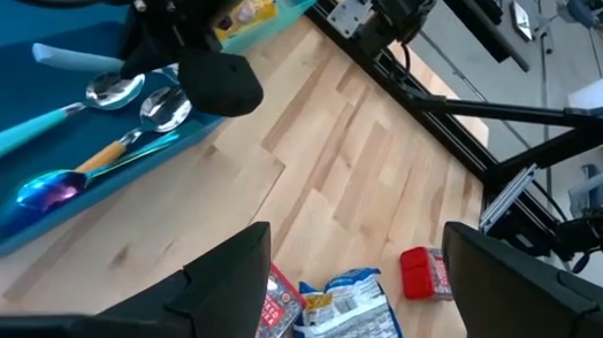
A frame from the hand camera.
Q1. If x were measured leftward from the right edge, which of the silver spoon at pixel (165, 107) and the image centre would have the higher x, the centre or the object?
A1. The object.

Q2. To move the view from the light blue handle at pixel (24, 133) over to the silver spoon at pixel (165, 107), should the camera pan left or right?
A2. Right.

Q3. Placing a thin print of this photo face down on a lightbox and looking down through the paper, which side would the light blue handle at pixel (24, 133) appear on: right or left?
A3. Right.

